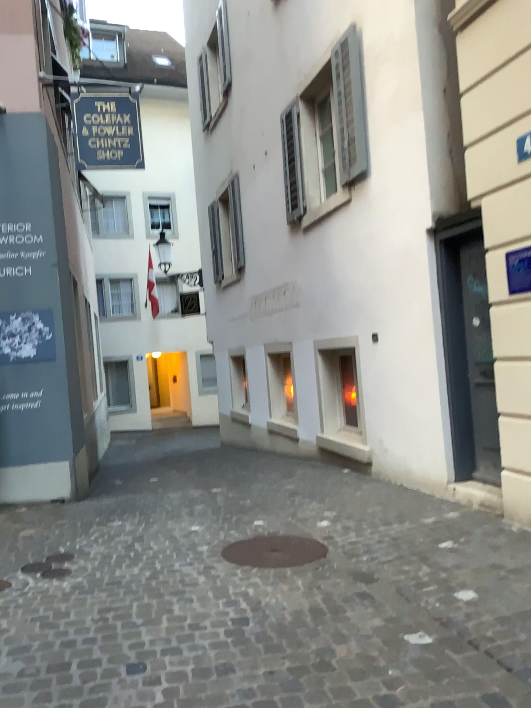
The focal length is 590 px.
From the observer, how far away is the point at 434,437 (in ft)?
15.9

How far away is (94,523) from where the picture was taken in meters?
4.61

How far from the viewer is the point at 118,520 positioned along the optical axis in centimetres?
468

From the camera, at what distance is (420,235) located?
4832 millimetres

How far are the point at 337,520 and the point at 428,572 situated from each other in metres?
1.28

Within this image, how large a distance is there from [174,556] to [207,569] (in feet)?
1.18

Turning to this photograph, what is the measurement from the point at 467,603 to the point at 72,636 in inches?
73.0

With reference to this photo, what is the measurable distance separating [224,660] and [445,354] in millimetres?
3108

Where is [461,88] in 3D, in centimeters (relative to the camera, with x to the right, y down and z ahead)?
(141, -184, 418)

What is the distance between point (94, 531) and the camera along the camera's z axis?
4352 mm

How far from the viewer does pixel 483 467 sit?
457cm

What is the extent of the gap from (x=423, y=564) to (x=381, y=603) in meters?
0.55

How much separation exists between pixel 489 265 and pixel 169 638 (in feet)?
9.99

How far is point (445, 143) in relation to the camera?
4.41 meters

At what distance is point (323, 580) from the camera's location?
3221 millimetres

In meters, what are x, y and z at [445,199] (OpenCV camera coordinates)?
(1.40, -1.14, 4.52)

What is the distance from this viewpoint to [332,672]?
7.53 feet

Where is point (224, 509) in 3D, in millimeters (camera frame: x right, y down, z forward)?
(-342, 1380, 4973)
